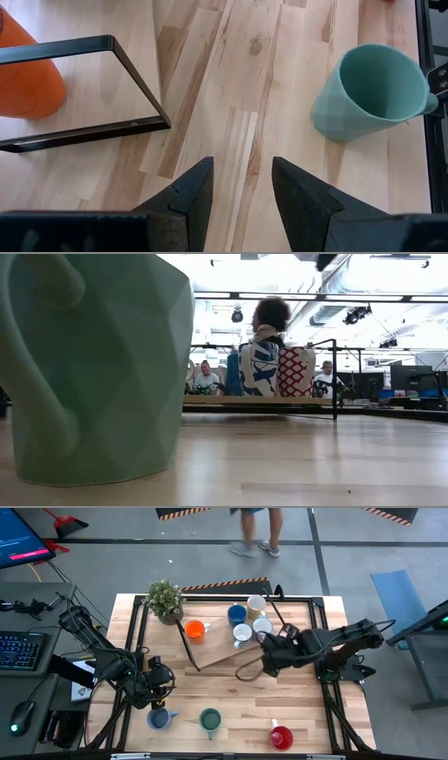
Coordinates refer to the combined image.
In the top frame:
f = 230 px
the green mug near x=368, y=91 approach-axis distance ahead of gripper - 0.185 m
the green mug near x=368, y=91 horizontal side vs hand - right
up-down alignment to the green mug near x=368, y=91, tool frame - up by 0.002 m
